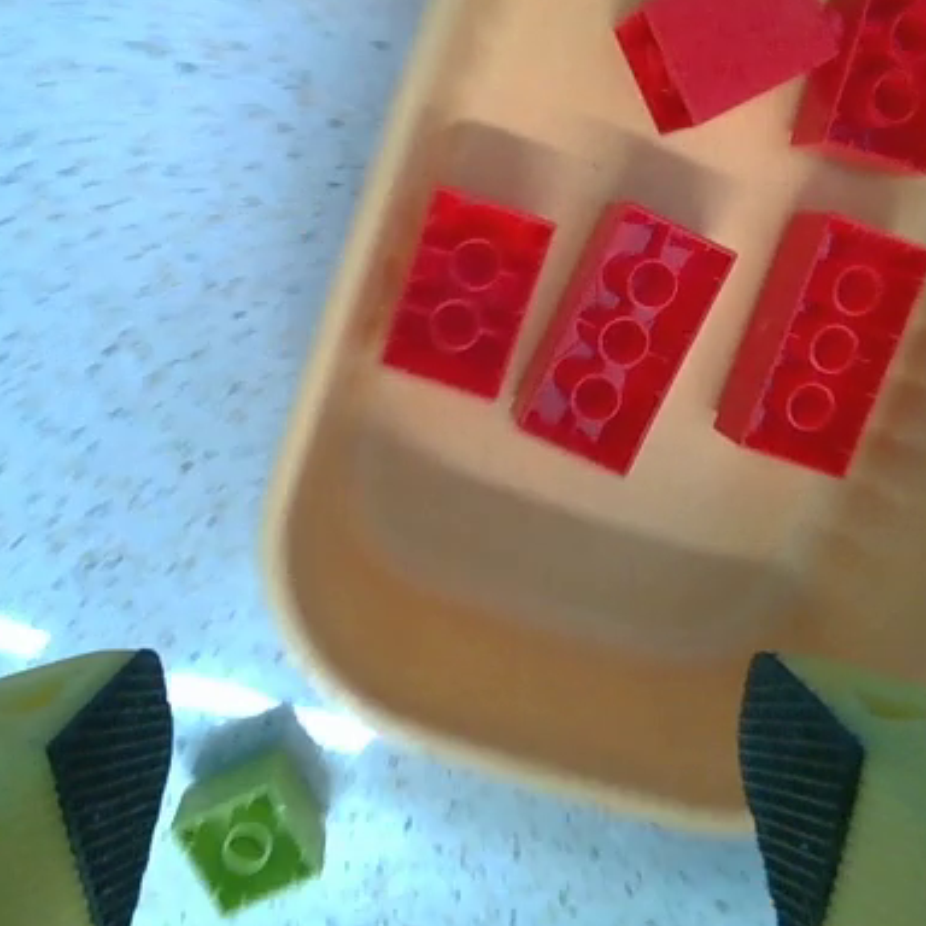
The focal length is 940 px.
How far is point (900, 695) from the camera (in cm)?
7.9
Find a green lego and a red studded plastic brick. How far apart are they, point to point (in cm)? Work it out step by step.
Green lego: pixel (251, 823), depth ≈ 26.1 cm
Red studded plastic brick: pixel (840, 288), depth ≈ 24.1 cm
Difference in the image plane ≈ 21.5 cm
Depth difference = 26.1 - 24.1 = 2.0 cm
Total distance = sqrt(difference in the image plane^2 + depth difference^2) = sqrt(21.5^2 + 2.0^2) = 21.6 cm
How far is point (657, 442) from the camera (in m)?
0.266
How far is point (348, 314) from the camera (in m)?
0.194
